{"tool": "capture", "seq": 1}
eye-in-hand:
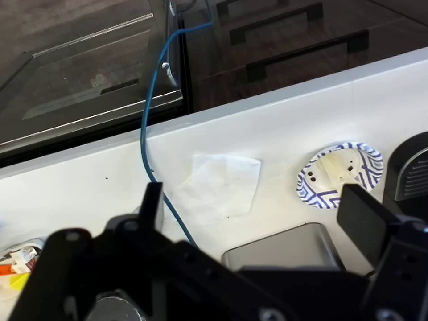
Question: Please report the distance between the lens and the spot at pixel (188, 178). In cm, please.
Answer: I'd estimate 61.5 cm.

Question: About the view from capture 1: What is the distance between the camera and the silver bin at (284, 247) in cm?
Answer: Approximately 70.1 cm.

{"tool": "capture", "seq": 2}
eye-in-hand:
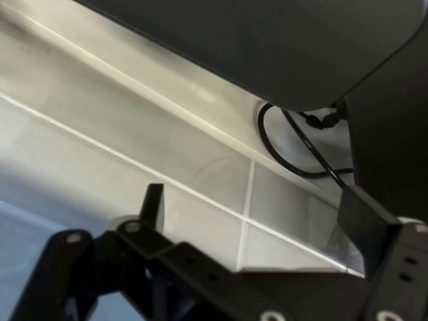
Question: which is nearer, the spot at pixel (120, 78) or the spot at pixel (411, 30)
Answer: The spot at pixel (411, 30), I think.

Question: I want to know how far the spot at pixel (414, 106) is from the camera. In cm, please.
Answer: Depth: 34.9 cm.

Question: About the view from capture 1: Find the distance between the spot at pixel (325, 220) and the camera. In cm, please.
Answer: I'd say 71.7 cm.

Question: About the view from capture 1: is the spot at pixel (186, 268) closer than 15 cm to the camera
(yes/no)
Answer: yes

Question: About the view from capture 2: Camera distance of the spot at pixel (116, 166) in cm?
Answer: About 35.0 cm.

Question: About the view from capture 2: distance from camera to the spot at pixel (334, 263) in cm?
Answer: Close to 47.7 cm.

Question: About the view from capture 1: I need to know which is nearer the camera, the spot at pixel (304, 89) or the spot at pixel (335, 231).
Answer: The spot at pixel (304, 89) is the nearer one.

